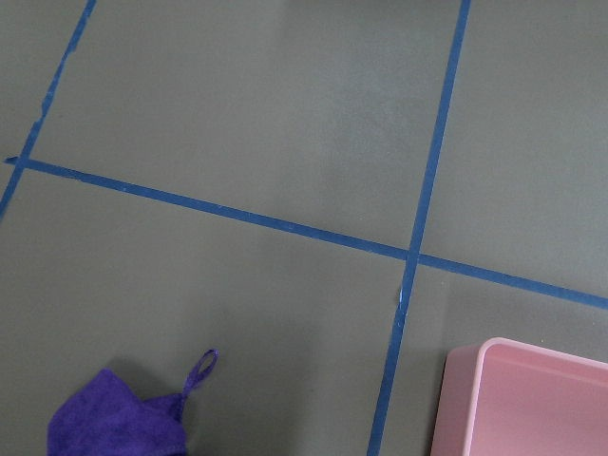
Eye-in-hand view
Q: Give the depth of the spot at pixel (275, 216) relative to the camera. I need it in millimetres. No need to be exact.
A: 430
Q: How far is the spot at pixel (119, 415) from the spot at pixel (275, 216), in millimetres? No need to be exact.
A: 216
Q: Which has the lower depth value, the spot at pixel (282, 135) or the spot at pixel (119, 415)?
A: spot at pixel (119, 415)
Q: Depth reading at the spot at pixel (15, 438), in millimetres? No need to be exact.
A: 389
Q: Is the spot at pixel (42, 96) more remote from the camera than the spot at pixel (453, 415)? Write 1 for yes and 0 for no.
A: 1
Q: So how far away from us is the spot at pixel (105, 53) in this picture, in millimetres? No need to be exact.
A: 476
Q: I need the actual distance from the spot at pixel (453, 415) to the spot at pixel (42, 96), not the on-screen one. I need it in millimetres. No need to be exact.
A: 499
